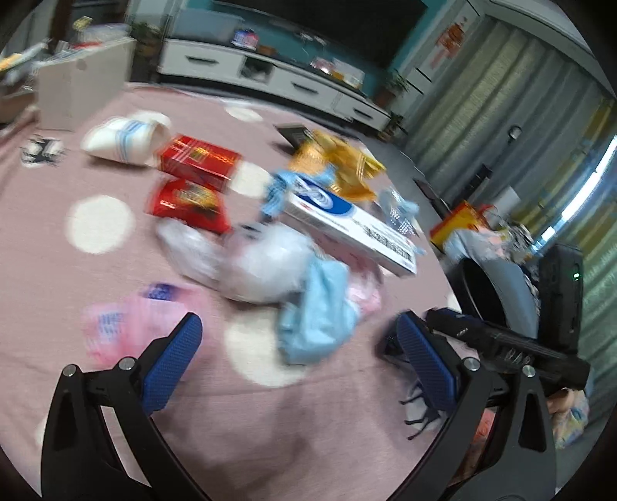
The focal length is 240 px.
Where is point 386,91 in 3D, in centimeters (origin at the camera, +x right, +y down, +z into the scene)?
(87.6, -156.3, 187.9)

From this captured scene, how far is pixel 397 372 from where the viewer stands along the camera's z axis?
0.688ft

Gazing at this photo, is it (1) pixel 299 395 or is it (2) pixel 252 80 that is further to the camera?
(2) pixel 252 80

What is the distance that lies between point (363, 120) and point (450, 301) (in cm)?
209.2

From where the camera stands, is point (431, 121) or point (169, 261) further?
point (431, 121)

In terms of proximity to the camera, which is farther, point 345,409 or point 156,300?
point 345,409

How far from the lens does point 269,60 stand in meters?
1.325

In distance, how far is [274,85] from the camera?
4.949ft

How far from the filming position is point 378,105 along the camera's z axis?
2001mm

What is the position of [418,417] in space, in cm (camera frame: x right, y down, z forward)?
(12.8, 18.2, 18.2)

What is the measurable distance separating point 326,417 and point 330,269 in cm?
12.3

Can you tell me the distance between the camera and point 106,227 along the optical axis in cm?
16.3

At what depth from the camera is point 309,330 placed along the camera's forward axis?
6.09 inches

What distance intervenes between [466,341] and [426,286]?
19.4 cm

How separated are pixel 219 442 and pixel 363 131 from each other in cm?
249.5

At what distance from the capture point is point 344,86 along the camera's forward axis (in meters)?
1.649

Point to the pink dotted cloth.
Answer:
[96, 162]

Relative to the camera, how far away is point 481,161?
1.637 metres

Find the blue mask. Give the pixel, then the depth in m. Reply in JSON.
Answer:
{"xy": [316, 312], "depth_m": 0.158}
